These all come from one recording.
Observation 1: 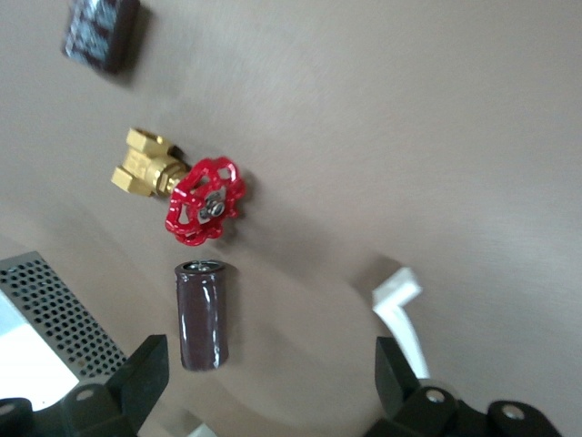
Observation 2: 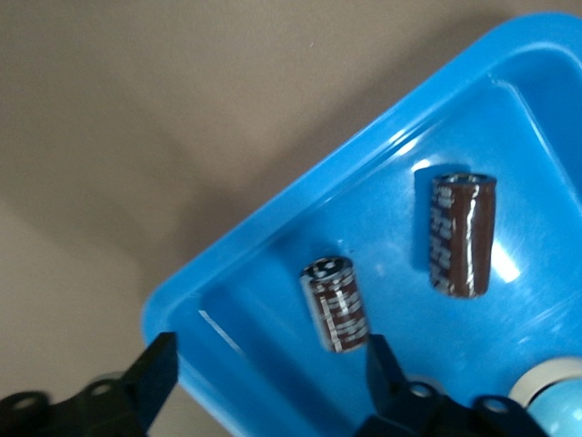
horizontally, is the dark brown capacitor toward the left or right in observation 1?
left
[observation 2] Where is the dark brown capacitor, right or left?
right
